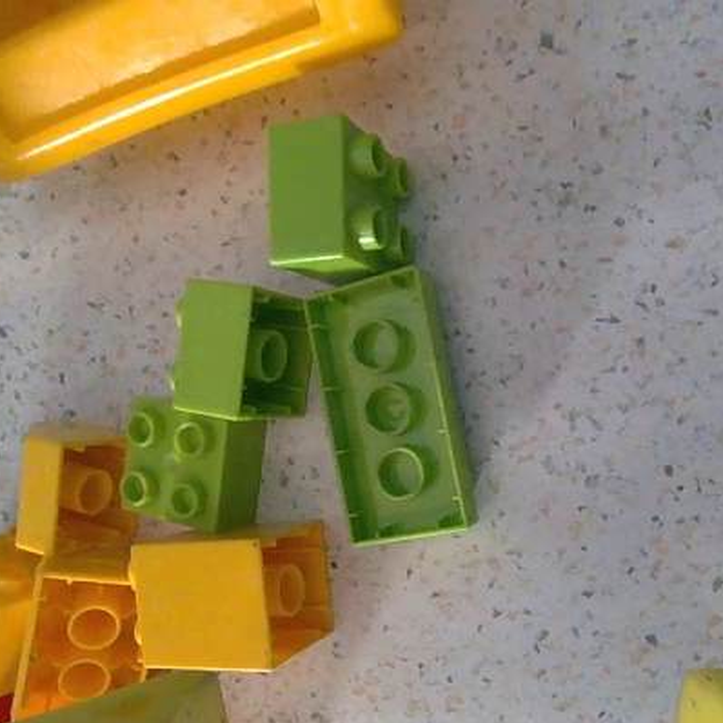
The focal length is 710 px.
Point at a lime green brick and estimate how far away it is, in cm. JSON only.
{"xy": [340, 189], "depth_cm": 15.4}
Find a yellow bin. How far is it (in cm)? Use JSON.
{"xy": [29, 82], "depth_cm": 16.8}
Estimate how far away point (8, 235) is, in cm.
22.8
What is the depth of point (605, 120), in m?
0.165
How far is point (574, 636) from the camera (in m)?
0.174
